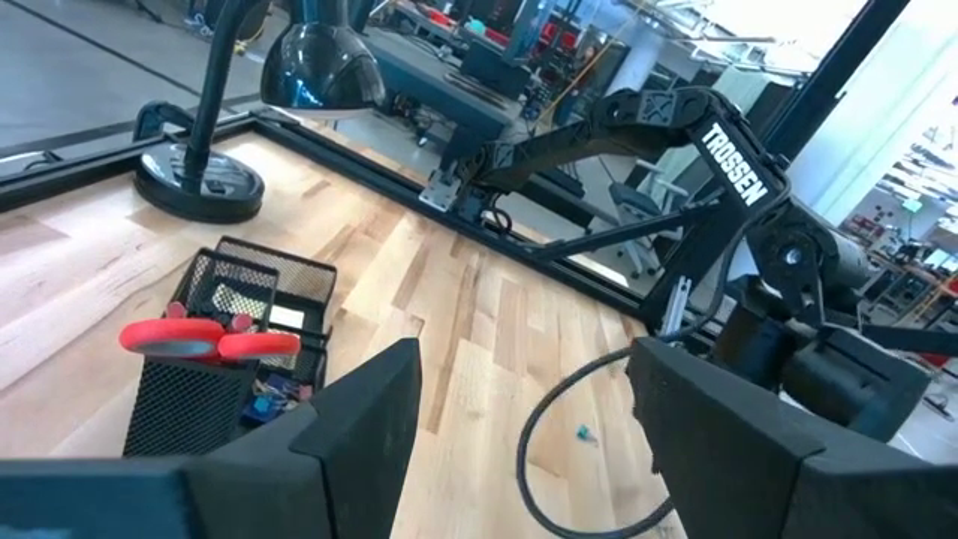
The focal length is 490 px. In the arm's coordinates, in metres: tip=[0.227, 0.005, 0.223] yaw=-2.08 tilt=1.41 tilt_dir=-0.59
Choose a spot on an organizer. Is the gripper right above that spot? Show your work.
Organizer: at (201, 396)
Where the gripper would land: below the picture
Offset right in the picture ≈ -0.095 m
Offset up in the picture ≈ 0.109 m
Picture right, in the arm's axes = (cos(yaw), sin(yaw)) = (cos(-2.08), sin(-2.08)) = (-0.487, -0.873)
Picture up, in the arm's axes = (-sin(yaw), cos(yaw)) = (0.873, -0.487)
Move = offset right × picture right + offset up × picture up = -0.095 × (-0.487, -0.873) + 0.109 × (0.873, -0.487) = (0.141, 0.030) m
Goal = tip + move = (0.227, 0.005) + (0.141, 0.030) = (0.368, 0.035) m
Length of the move = √(0.141² + 0.030²) = 0.144 m
Lined up (within 0.02 m)? 0.144 ≥ 0.02, so no
